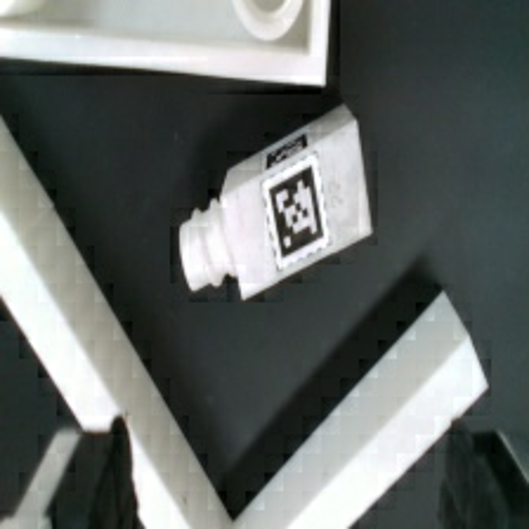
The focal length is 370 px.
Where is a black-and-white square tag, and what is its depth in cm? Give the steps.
Pixel: (294, 201)
Opposite edges: (267, 217), (325, 207)
Size in the image = √((325 − 267)² + (217 − 207)²) = 59 px
Physical size ≈ 2.6 cm
Depth = focal length × physical size / size in the image = 370 × 2.6 / 59 = 16.3 cm
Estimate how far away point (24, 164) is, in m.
0.19
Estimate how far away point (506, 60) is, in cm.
18.1
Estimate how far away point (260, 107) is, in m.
0.19
